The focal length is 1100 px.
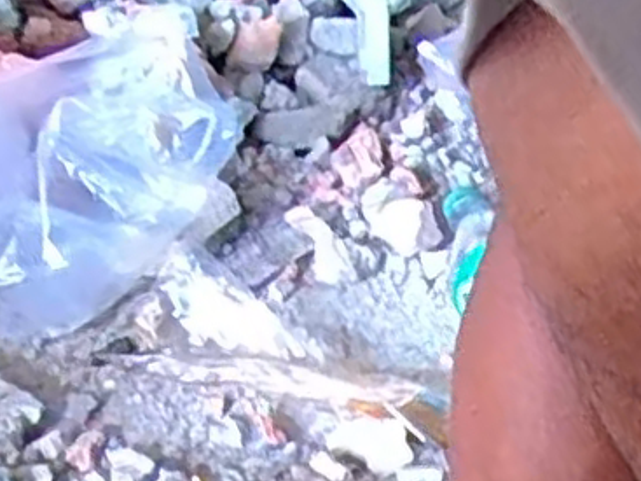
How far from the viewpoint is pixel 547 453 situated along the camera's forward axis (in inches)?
13.99

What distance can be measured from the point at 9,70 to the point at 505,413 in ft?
1.496

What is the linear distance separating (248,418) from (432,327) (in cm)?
16.4

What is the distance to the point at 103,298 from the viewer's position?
0.703 metres

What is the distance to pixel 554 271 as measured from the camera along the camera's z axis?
185 mm

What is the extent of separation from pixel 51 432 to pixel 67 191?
0.163 m

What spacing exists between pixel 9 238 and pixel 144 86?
145mm

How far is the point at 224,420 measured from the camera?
64.9 cm

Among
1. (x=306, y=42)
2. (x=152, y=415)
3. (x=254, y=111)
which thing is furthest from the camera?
(x=306, y=42)

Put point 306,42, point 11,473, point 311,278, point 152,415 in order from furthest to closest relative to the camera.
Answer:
point 306,42, point 311,278, point 152,415, point 11,473

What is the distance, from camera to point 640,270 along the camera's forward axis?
171 mm

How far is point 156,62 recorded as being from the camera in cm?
72.6

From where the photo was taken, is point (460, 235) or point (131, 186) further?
point (460, 235)

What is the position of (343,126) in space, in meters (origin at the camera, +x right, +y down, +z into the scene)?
(0.019, -0.095, 0.926)

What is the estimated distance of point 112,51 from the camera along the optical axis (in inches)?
26.95

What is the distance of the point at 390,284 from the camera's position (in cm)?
79.2

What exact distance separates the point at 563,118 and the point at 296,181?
71.4cm

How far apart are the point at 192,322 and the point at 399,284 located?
0.173 m

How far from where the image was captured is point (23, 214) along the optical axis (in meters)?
0.668

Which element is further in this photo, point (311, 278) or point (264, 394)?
point (311, 278)

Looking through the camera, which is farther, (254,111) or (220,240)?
(254,111)

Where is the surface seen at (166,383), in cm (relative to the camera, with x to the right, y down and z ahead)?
(-9.2, 8.6, 66.4)

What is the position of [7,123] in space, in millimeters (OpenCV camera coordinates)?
(-194, -73, 691)
